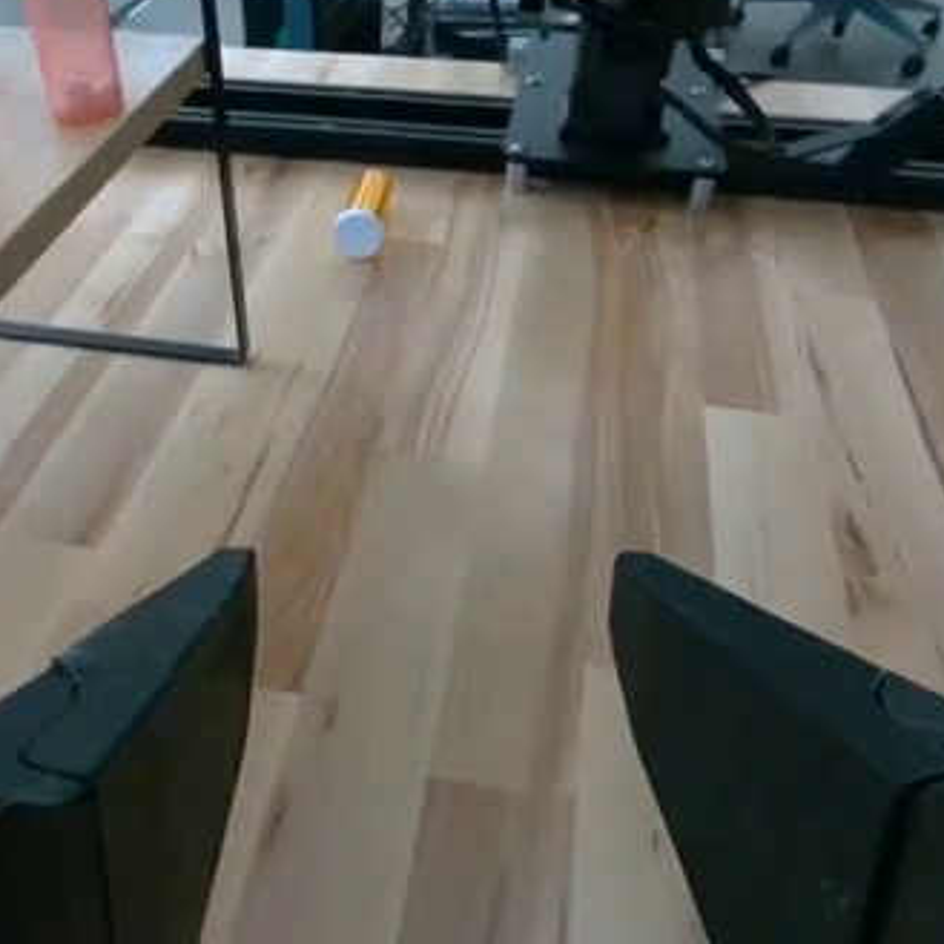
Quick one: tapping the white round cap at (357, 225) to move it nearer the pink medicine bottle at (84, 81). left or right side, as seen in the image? right
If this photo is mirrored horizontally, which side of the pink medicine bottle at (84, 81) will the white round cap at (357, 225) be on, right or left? left
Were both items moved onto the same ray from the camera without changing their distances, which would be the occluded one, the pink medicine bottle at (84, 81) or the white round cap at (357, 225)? the white round cap
